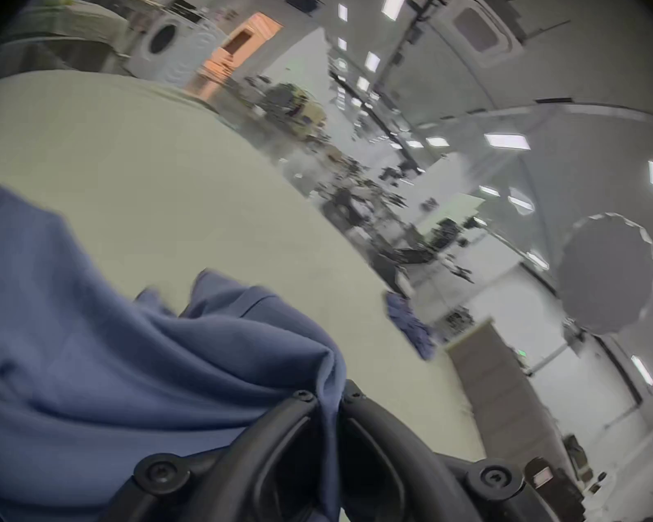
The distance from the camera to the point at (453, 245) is 2.4 meters.
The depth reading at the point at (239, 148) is 0.7 meters.
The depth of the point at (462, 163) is 5.4 meters.
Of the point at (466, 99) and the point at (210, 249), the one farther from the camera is the point at (466, 99).
